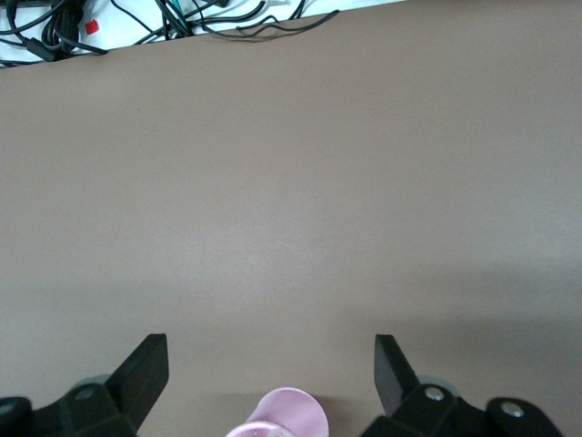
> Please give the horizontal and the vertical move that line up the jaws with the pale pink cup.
0.005 metres to the right, 0.126 metres down.
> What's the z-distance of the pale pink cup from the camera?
Approx. 0.323 metres.
